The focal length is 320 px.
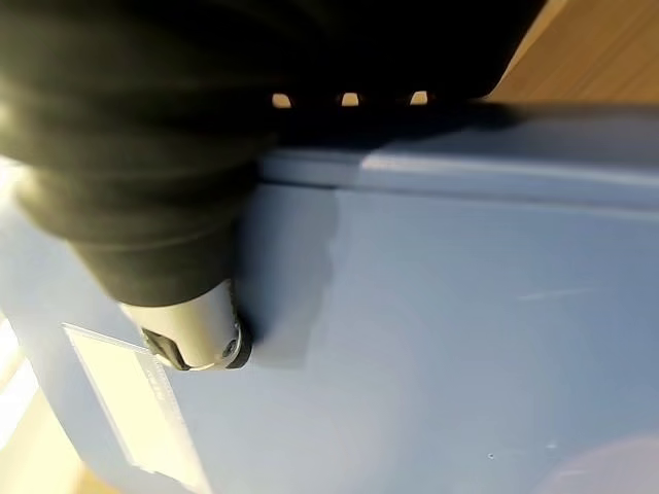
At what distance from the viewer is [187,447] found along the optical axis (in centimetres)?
15.7

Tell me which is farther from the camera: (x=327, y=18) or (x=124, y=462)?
(x=124, y=462)

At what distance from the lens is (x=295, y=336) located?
10.3 centimetres

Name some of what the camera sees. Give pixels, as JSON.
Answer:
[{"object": "blue folder", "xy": [432, 340]}]

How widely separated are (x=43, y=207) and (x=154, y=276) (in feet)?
0.08

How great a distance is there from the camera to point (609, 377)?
7.9 centimetres

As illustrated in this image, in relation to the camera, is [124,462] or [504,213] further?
[124,462]

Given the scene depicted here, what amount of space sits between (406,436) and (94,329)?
13.0cm

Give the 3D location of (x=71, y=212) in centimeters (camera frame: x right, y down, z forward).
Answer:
(-4.9, -1.0, 6.6)

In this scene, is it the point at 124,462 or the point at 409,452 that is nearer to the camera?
the point at 409,452

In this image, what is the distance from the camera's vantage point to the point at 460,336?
0.281 ft

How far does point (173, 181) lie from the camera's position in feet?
0.20

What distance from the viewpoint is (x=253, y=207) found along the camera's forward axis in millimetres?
86

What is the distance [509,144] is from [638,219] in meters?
0.03

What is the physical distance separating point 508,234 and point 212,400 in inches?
4.81

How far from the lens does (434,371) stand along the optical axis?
0.09m

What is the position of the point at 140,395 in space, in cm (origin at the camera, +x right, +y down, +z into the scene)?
(-7.9, 6.1, 15.0)

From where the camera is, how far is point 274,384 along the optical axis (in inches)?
4.62
